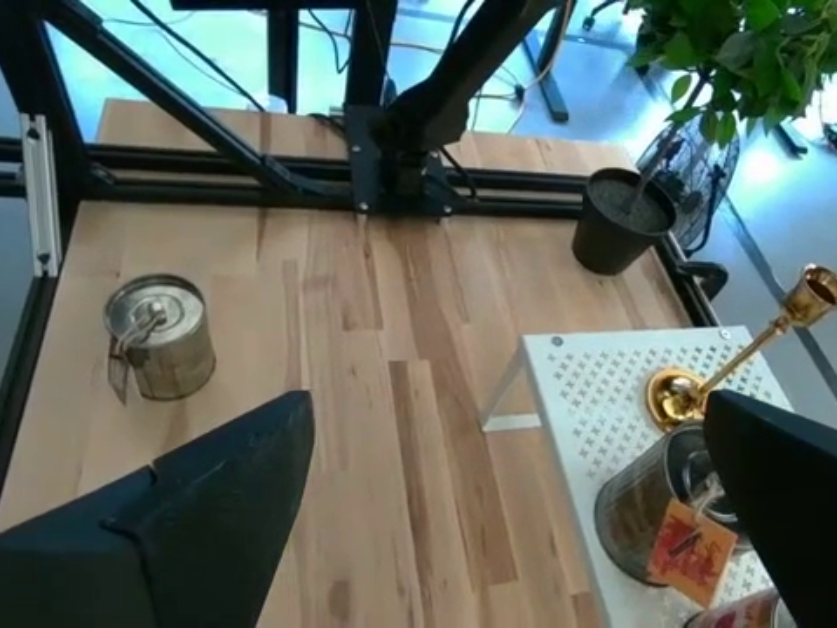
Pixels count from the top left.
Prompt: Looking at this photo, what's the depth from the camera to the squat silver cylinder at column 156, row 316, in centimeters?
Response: 46.3

